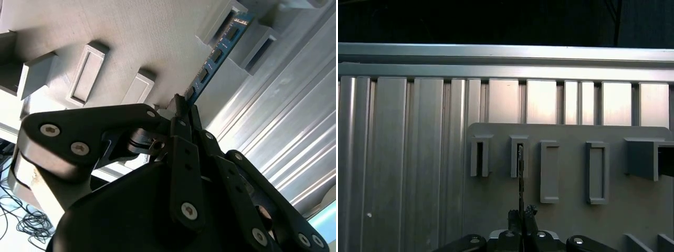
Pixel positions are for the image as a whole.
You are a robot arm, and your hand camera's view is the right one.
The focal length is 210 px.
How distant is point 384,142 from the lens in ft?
0.707

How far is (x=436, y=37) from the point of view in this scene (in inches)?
40.10

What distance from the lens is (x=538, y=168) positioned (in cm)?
20.7

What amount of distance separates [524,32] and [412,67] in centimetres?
91.5

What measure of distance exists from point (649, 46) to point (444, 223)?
122.3 cm

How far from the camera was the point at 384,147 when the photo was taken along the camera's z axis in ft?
0.706

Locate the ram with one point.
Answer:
(520, 175)

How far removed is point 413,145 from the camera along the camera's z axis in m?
0.215

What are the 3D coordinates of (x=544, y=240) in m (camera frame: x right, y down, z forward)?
(0.021, 0.059, 0.108)

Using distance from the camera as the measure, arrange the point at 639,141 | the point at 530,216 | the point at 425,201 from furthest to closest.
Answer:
the point at 425,201 → the point at 639,141 → the point at 530,216

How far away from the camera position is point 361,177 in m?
0.214

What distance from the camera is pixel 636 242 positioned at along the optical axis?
0.192 m

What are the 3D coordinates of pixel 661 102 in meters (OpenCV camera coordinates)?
(0.165, -0.028, 0.217)

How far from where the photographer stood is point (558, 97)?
219 millimetres

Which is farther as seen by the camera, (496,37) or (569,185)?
(496,37)

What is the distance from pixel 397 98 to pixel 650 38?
122.7 centimetres

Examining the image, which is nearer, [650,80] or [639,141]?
[639,141]
